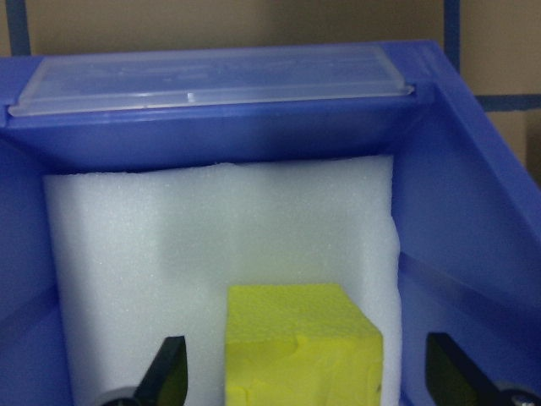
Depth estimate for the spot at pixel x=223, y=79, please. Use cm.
16.0 centimeters
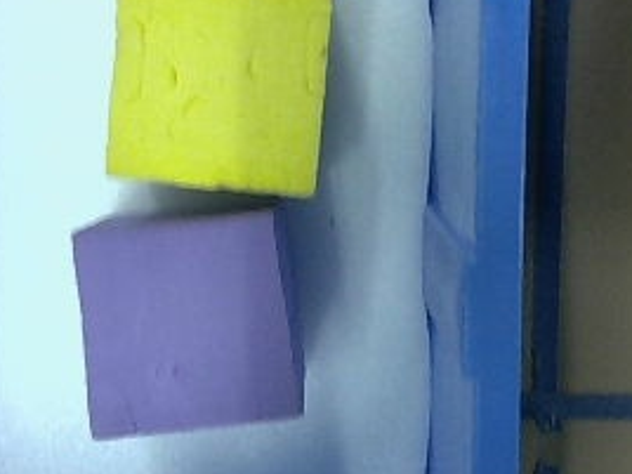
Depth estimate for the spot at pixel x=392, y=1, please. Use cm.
36.1 centimeters
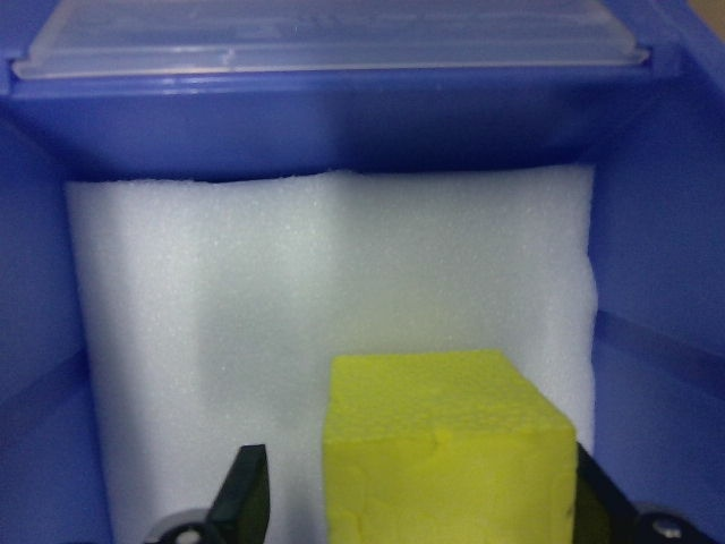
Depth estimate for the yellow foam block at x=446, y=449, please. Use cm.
12.2 centimeters
